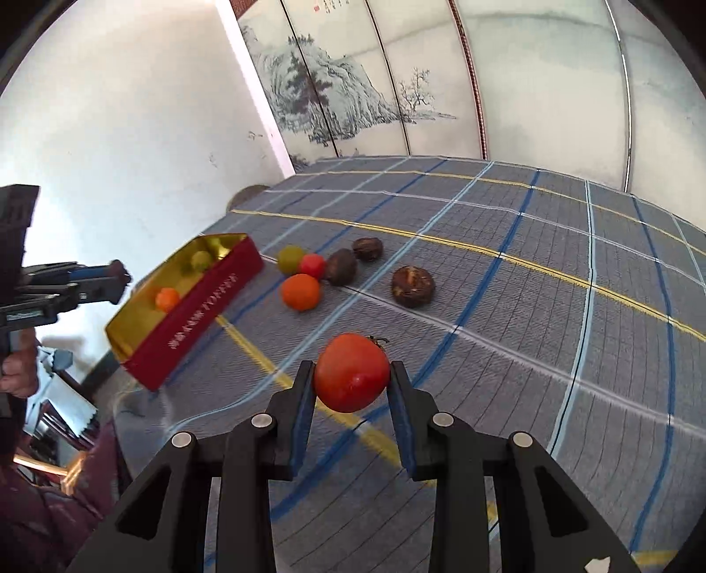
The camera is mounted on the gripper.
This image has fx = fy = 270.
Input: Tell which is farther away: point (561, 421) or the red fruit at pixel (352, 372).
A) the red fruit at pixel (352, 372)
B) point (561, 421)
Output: B)
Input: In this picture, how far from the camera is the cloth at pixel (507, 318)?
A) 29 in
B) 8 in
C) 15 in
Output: B)
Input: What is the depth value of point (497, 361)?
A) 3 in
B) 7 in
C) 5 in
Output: B)
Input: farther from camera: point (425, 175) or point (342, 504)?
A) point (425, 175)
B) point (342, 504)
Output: A)
